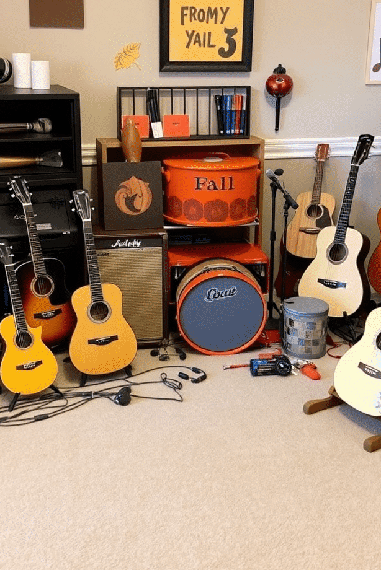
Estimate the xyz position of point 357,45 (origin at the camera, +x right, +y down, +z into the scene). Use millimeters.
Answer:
(884, -1266, 3906)

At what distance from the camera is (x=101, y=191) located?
11.7 feet

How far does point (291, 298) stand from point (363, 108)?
3.89 ft

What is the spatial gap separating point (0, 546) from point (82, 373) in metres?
1.14

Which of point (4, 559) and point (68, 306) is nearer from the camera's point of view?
point (4, 559)

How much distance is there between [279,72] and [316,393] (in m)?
1.63

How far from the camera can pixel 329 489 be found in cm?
261

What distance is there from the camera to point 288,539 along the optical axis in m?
2.36

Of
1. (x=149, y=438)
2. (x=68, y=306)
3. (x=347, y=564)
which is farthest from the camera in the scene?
(x=68, y=306)

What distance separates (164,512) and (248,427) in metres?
0.63

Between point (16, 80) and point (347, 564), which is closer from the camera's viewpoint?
point (347, 564)

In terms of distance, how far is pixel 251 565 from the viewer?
2.24m

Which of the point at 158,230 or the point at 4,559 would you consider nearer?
the point at 4,559

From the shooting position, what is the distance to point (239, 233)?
13.0 feet

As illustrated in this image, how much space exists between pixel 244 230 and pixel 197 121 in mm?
620

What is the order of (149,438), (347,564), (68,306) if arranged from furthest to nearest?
(68,306), (149,438), (347,564)

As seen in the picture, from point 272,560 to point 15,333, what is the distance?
141 centimetres

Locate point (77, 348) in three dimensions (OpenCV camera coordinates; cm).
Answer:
(-48, 27, 327)

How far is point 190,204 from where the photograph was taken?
3549mm

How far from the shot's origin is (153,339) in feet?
12.0

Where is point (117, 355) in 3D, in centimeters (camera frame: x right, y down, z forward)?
(-32, 31, 332)

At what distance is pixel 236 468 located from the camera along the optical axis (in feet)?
8.92

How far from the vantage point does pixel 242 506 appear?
251 centimetres
